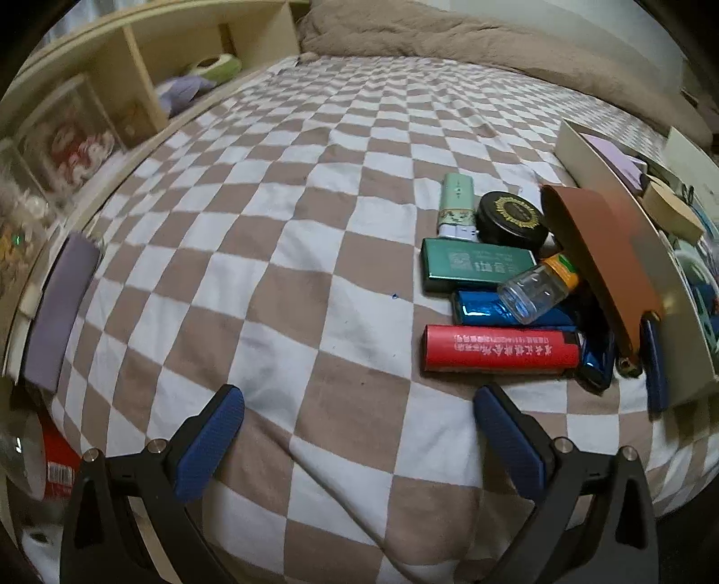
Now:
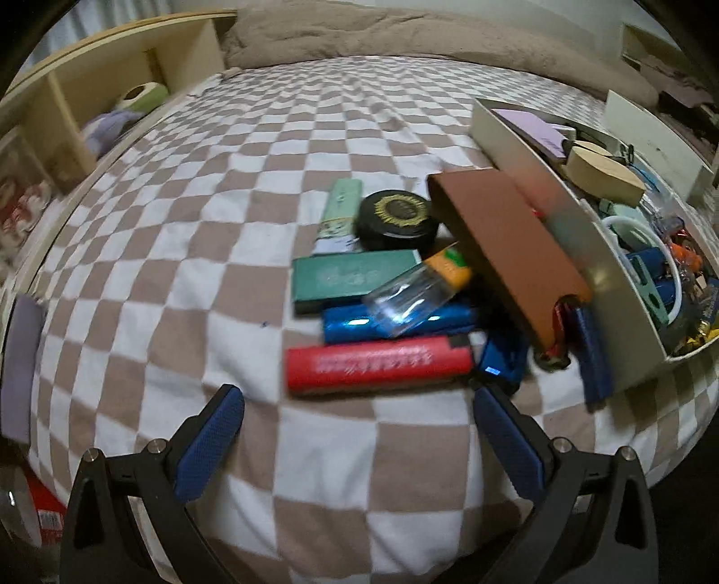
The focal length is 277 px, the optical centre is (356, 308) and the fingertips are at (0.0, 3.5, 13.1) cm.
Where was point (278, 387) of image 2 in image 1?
[411, 361]
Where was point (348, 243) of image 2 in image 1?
[472, 233]
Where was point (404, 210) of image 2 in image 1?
[520, 213]
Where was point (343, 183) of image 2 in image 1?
[456, 177]
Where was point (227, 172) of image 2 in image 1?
[328, 145]
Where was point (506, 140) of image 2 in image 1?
[593, 165]
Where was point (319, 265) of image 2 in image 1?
[450, 248]
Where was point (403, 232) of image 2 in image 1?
[522, 232]
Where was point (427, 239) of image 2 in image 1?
[537, 243]
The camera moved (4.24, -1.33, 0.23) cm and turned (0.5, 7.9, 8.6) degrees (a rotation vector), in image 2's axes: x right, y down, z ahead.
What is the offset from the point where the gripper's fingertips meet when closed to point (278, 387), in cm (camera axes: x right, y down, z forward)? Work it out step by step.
Same point in image 1: (411, 361)
Lens distortion: small
Without the rotation = (411, 361) rotated by (-0.5, -7.9, -8.6) degrees = (380, 357)
Shift in x = 380 − 278 = 102 px
Pixels from centre = 380 − 356 = 24 px
Depth = (focal length × move right − pixels from centre × move ahead) / shift = (277 × 4.24 − 24 × 0.23) / 102 = (1174.48 − 5.52) / 102 = 1168.96 / 102 = 11.5 cm
Right of the camera ≈ -3.4 cm
Down from the camera ≈ 3.4 cm
Offset = (right, down, depth) − fingertips = (-3.4, 3.4, 11.5) − (0.0, 3.5, 13.1) = (-3.4, -0.1, -1.6) cm
If I closed now, would that point be between the fingertips? maybe
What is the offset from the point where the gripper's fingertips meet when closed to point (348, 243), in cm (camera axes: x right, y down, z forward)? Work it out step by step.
Same point in image 1: (472, 233)
Lens distortion: too large to triangulate
Depth by eye ≈ 14.7 cm
Right of the camera = (x − centre x) × depth / focal length = (348 − 356) × 14.7 / 277 = -0.4 cm
Down from the camera = (y − centre y) × depth / focal length = (243 − 308) × 14.7 / 277 = -3.4 cm
Offset = (right, down, depth) − fingertips = (-0.4, -3.4, 14.7) − (0.0, 3.5, 13.1) = (-0.4, -6.9, 1.6) cm
If I closed now, would that point be between the fingertips? no
